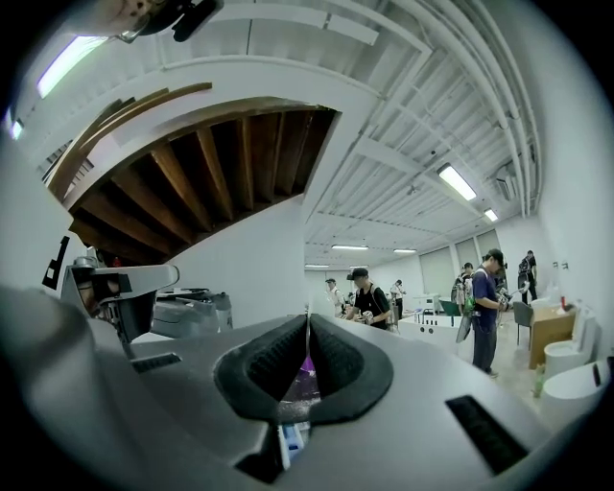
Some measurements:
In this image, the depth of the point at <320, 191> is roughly 1.85 m.
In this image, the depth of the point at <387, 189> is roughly 2.15 m.
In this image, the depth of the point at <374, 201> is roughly 2.53 m.
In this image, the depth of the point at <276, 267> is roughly 1.81 m.
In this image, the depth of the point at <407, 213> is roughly 2.82 m.
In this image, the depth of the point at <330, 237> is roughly 4.16 m.
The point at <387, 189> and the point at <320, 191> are 1.19 m apart.
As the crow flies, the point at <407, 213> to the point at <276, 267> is 2.95 m.
